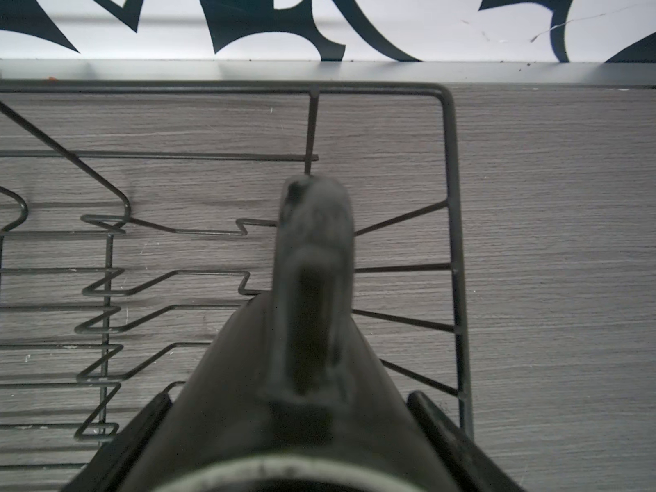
Work out which of point (135, 18) and point (561, 413) is closer to the camera. -> Point (135, 18) is nearer.
what depth is point (562, 100) at -> 29.2 cm from the camera.
Range to point (563, 405)? -> Point (563, 405) sits about 26.2 cm away.
Could you figure out which of point (236, 104) and point (506, 74) is farther away? -> point (506, 74)
How far off is point (448, 477) from whoever took this picture? -> About 7.0 cm from the camera.
Between point (561, 413) and point (236, 104), what's the distance? -> It comes to 37.4 cm.
